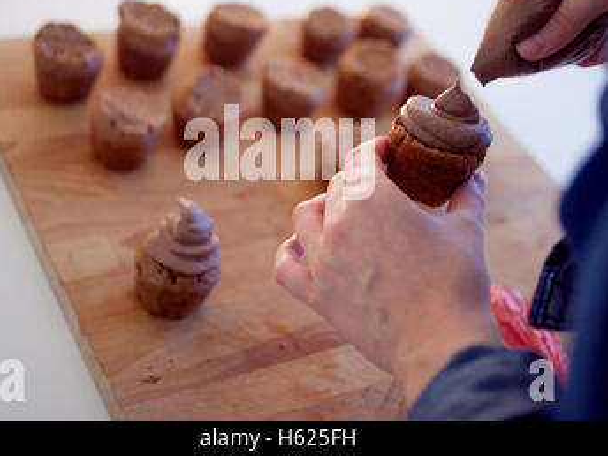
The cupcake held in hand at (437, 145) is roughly 5.4 cm across.
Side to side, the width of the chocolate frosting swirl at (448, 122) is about 5.2 cm.
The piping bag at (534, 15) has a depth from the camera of 76.7 cm.
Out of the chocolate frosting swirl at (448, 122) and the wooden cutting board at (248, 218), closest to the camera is the chocolate frosting swirl.
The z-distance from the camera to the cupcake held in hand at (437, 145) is 76.1 cm.
